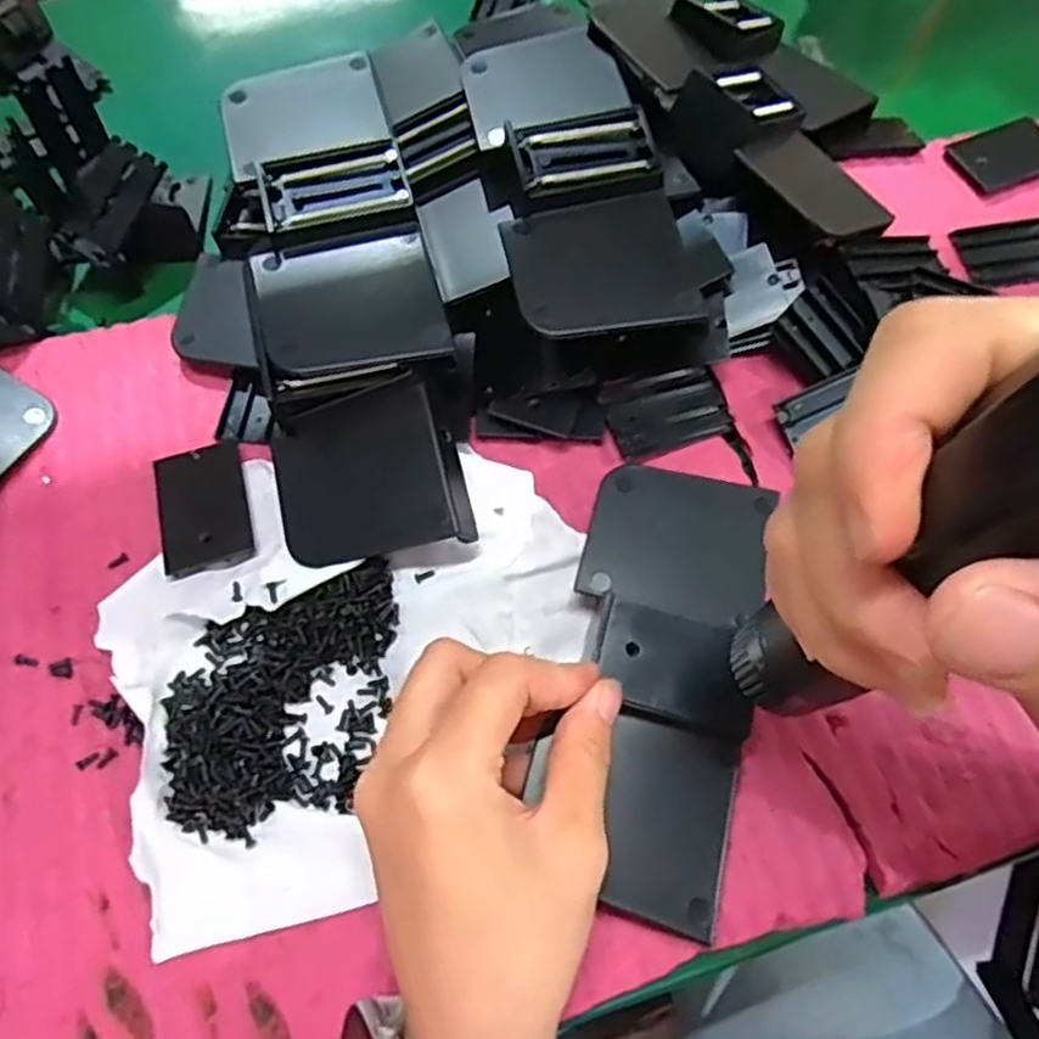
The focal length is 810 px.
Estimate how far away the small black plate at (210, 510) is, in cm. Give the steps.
Opposite edges: (192, 450), (213, 570)
Actual span ≈ 5.0 cm
Span in pixels = √((213 - 192)² + (570 - 450)²) = 122 px
Distance from the camera = focal length × actual span / span in pixels = 810 × 5.0 / 122 = 33.2 cm
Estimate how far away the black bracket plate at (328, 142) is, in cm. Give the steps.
Opposite edges: (230, 228), (410, 191)
Actual span ≈ 7.9 cm
Span in pixels = √((410 - 230)² + (228 - 191)²) = 184 px
Distance from the camera = focal length × actual span / span in pixels = 810 × 7.9 / 184 = 34.8 cm
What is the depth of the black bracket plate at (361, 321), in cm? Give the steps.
Opposite edges: (257, 336), (439, 295)
Actual span ≈ 7.4 cm
Span in pixels = √((439 - 257)² + (336 - 295)²) = 187 px
Distance from the camera = focal length × actual span / span in pixels = 810 × 7.4 / 187 = 32.1 cm
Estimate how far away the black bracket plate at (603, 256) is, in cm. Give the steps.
Opposite edges: (514, 289), (688, 253)
Actual span ≈ 7.1 cm
Span in pixels = √((688 - 514)² + (289 - 253)²) = 178 px
Distance from the camera = focal length × actual span / span in pixels = 810 × 7.1 / 178 = 32.3 cm
